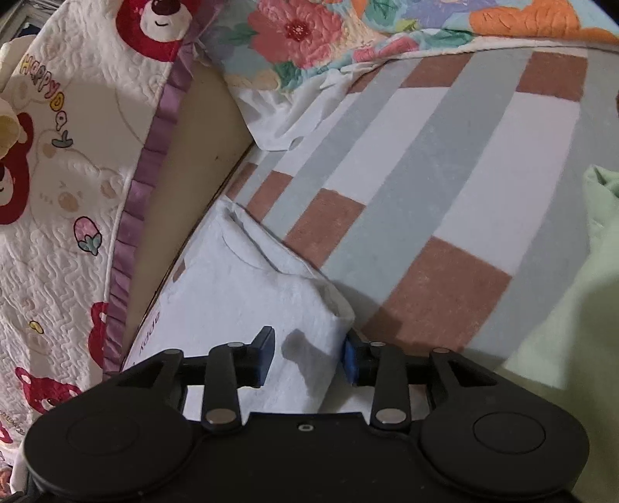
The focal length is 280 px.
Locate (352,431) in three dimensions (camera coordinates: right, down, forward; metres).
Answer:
(0.010, 0.035, 0.055)

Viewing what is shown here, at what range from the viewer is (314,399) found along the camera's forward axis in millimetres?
135

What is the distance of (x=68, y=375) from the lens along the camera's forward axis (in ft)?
1.70

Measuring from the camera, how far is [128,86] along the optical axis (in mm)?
347

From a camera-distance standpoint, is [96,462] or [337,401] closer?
[96,462]

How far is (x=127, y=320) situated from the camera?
543mm

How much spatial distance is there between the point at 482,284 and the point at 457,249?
0.03m

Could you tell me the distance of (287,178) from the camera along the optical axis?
325mm

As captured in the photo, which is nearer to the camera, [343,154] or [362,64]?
[343,154]

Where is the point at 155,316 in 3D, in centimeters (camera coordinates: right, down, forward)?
(-28.6, 9.1, 49.0)

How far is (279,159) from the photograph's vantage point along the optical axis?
14.54 inches

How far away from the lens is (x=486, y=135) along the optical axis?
0.490ft

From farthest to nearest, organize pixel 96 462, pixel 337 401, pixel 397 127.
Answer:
pixel 397 127
pixel 337 401
pixel 96 462

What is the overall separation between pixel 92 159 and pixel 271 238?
15.94 inches

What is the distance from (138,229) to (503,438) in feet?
1.86

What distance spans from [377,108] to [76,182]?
51.4 centimetres

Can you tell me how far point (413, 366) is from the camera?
0.292 feet
